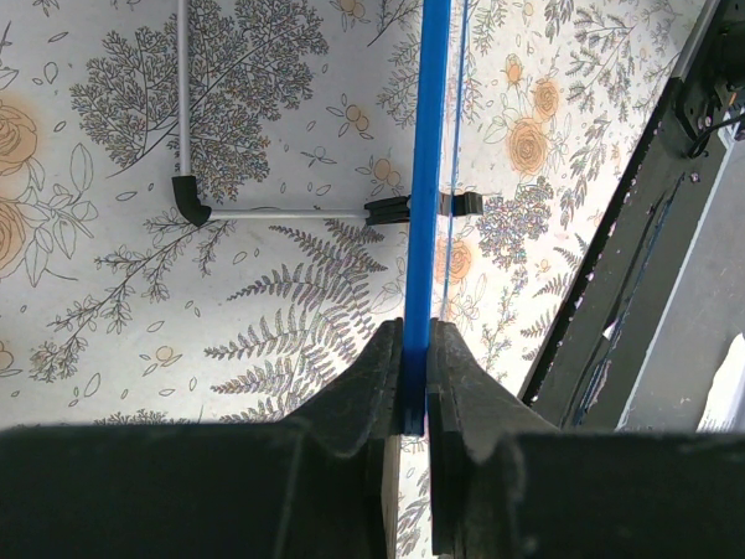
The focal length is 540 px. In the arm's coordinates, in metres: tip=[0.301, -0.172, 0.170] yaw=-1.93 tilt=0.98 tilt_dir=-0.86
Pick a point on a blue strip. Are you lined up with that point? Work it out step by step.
Blue strip: at (428, 161)
Where the gripper would land if it went straight down: (243, 288)
Offset right in the image: about -0.018 m (measured parallel to the ground, though from here the point appears right of the landing spot)
Offset up in the image: about 0.042 m
Image right, in the arm's axes = (cos(yaw), sin(yaw)) = (cos(-1.93), sin(-1.93)) = (-0.352, -0.936)
Image up, in the arm's axes = (-sin(yaw), cos(yaw)) = (0.936, -0.352)
Move = offset right * image right + offset up * image up = -0.018 * (-0.352, -0.936) + 0.042 * (0.936, -0.352) = (0.046, 0.002) m
Goal = tip + move = (0.301, -0.172) + (0.046, 0.002) = (0.347, -0.170) m
Distance to move = sqrt(0.046^2 + 0.002^2) = 0.046 m
Lined up (within 0.02 m)? 0.046 >= 0.02, so no
